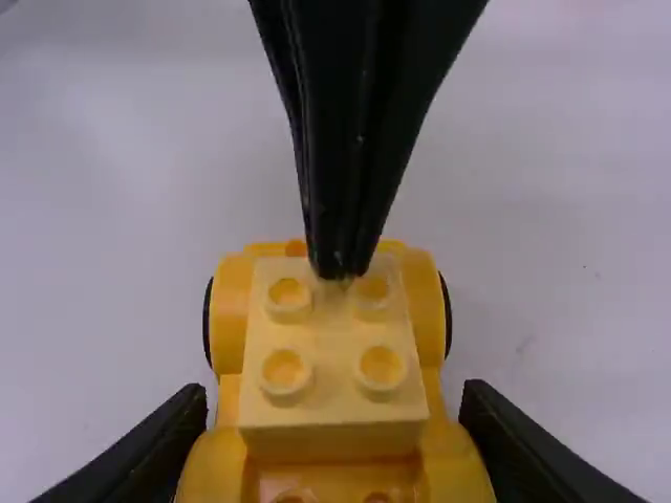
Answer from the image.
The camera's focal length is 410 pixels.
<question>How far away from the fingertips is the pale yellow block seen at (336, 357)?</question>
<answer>I'd put it at 0.024 meters.</answer>
